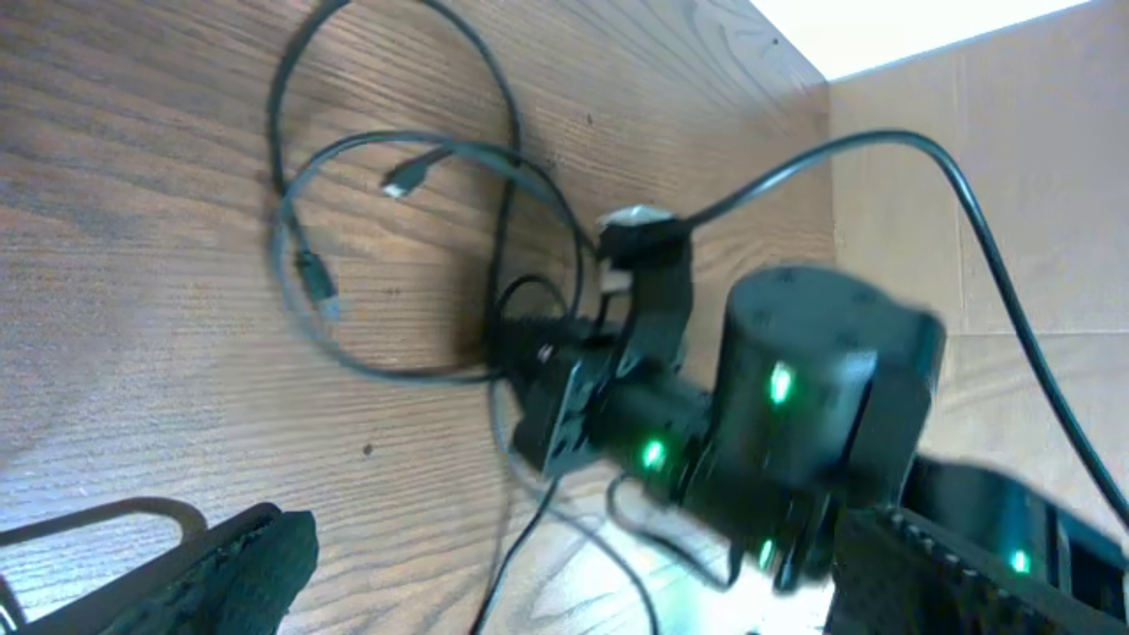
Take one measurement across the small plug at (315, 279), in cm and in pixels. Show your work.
Physical span ~ 3.6 cm
Edge pixels: (303, 251), (334, 320)
Apparent span = sqrt((334 - 303)**2 + (320 - 251)**2) = 76 px
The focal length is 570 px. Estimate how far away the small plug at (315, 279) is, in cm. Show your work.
Distance = focal length * physical span / apparent span = 570 * 3.6 / 76 = 27.0 cm
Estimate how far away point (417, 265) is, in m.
0.315
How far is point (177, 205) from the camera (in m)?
0.227
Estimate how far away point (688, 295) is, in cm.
28.1
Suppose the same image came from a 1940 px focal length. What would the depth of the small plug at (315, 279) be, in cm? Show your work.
Distance = focal length * physical span / apparent span = 1940 * 3.6 / 76 = 91.9 cm
